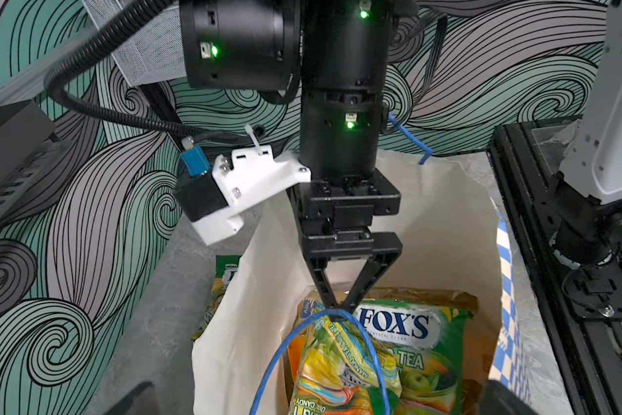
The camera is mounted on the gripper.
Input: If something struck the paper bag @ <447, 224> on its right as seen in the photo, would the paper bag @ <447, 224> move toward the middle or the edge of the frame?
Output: the middle
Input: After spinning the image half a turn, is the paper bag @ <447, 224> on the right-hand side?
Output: no
